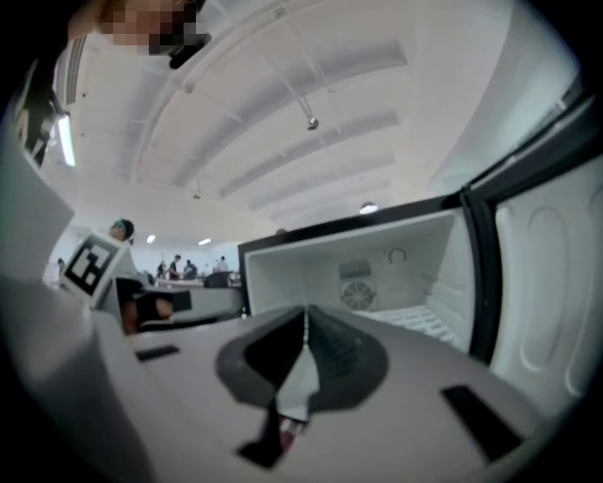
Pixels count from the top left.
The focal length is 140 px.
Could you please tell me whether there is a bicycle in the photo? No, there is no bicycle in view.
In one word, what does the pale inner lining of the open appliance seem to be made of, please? Plastic
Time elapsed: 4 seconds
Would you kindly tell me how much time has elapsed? The time elapsed is 4 seconds.
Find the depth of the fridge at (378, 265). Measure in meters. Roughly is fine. 0.3 metres
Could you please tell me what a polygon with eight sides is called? An octagon
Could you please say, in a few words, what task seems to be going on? Reaching toward an open fridge
